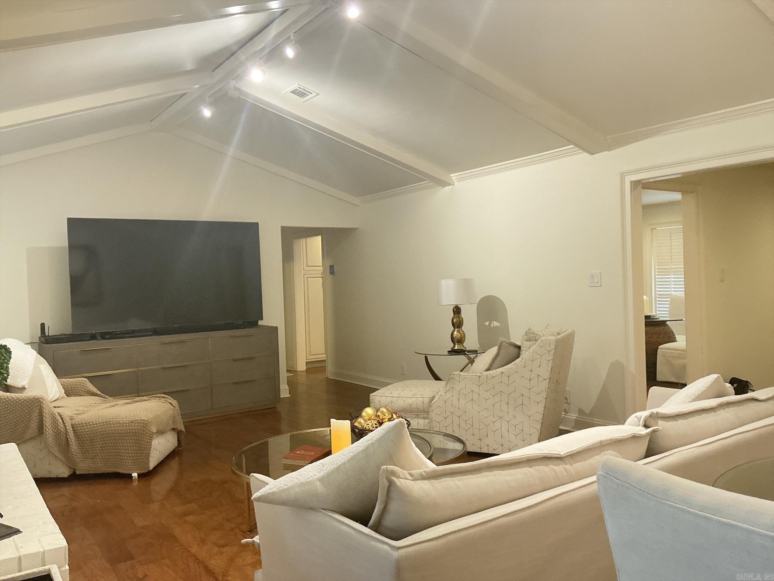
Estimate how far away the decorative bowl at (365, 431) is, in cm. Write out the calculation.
Edges: (351, 435), (409, 421)
Actual span ~ 32.4 cm
Span in the image = sqrt((409 - 351)**2 + (435 - 421)**2) = 60 px
Focal length ~ 630 px
Depth = focal length * actual span / span in the image = 630 * 32.4 / 60 = 340.2 cm
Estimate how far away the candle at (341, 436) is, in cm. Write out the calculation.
Edges: (334, 418), (335, 453)
Actual span ~ 17.8 cm
Span in the image = sqrt((335 - 334)**2 + (453 - 418)**2) = 35 px
Depth = focal length * actual span / span in the image = 630 * 17.8 / 35 = 320.4 cm
